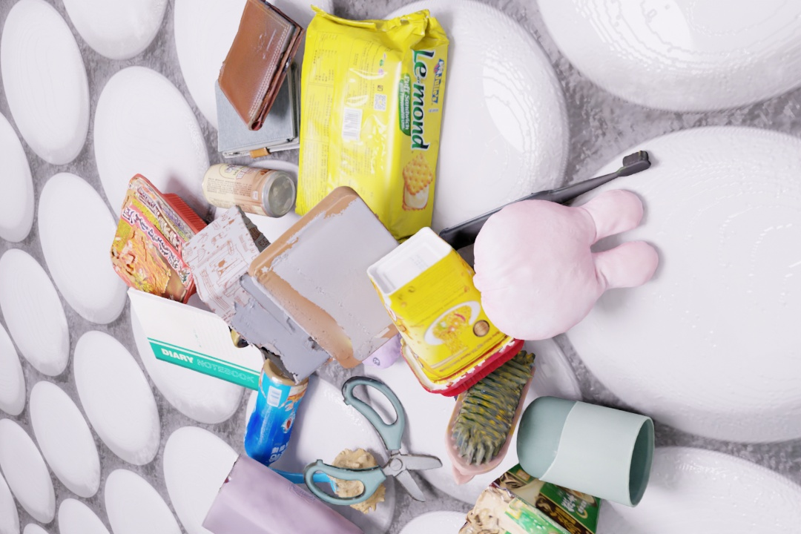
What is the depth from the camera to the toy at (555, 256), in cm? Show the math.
Edge pixels: (473, 264), (658, 264)
Actual size across the view ~ 16.1 cm
Apparent size = 658 - 473 = 185 px
Focal length ~ 680 px
Depth = focal length * actual size / apparent size = 680 * 16.1 / 185 = 59.2 cm
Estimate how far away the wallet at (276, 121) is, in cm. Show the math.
Edge pixels: (294, 62), (294, 149)
Actual size across the view ~ 10.5 cm
Apparent size = 149 - 62 = 87 px
Depth = focal length * actual size / apparent size = 680 * 10.5 / 87 = 82.1 cm
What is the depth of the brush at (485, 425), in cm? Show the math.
Edge pixels: (509, 360), (466, 483)
Actual size across the view ~ 12.7 cm
Apparent size = sqrt((509 - 466)**2 + (483 - 360)**2) = 130 px
Depth = focal length * actual size / apparent size = 680 * 12.7 / 130 = 66.4 cm
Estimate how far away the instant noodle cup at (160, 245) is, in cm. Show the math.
Edge pixels: (174, 194), (147, 293)
Actual size across the view ~ 14.8 cm
Apparent size = sqrt((174 - 147)**2 + (293 - 194)**2) = 103 px
Depth = focal length * actual size / apparent size = 680 * 14.8 / 103 = 97.7 cm
